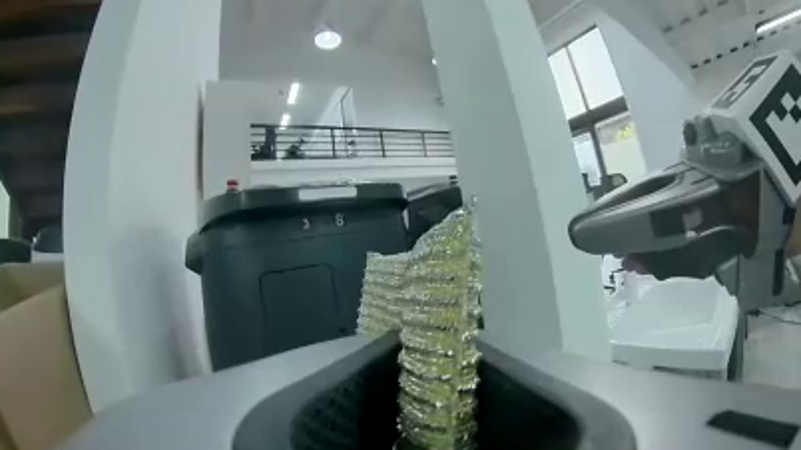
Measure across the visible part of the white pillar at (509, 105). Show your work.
True size ≈ 28.9 cm
Edge pixels: (450, 118), (557, 96)
Apparent size = √((557 - 450)² + (118 - 96)²) = 109 px
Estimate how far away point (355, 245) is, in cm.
71.0
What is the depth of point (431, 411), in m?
0.08
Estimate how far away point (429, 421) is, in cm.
7.5
